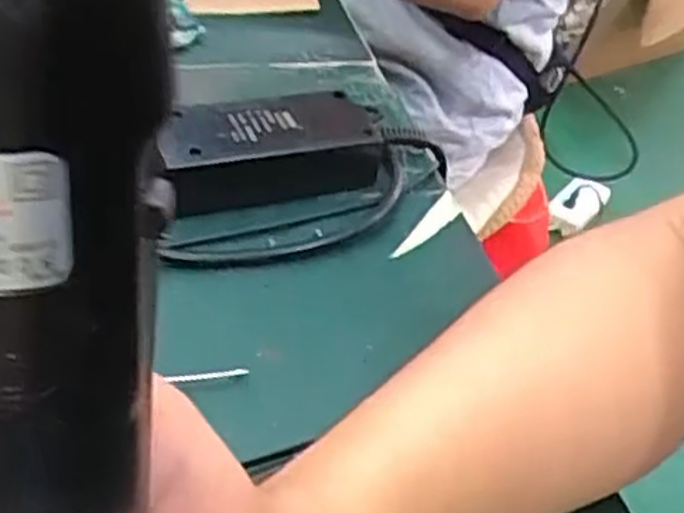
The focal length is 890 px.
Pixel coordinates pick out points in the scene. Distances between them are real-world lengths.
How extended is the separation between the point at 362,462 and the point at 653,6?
6.224 ft

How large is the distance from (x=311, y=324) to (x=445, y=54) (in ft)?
1.59

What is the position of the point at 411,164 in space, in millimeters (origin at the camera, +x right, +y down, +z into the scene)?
(38, -50, 486)

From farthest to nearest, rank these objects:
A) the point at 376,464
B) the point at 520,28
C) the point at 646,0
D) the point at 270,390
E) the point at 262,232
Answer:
the point at 646,0
the point at 520,28
the point at 262,232
the point at 270,390
the point at 376,464

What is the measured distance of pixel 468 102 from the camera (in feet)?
2.68

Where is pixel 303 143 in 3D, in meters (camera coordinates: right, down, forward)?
(-0.019, -0.055, 0.439)

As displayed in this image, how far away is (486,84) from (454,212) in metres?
0.37

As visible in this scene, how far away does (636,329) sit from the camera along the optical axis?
0.31 metres

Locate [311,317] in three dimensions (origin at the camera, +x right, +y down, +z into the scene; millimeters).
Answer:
(-13, 27, 389)

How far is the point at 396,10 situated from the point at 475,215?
0.23 m

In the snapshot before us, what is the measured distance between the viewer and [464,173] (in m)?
0.88

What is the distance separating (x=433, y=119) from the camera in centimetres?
79.3

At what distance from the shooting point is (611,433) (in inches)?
11.79

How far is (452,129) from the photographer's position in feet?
2.69

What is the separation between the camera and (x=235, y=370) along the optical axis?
1.172 ft

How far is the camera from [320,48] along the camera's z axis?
572 millimetres

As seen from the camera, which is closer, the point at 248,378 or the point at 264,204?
the point at 248,378

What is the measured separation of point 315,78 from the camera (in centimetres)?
55.1

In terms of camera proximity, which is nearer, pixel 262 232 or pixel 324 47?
pixel 262 232

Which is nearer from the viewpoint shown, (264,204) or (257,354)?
(257,354)

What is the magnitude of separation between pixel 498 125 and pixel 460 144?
0.06 m

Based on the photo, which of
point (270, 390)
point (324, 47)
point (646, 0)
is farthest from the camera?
point (646, 0)

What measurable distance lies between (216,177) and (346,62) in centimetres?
17.7
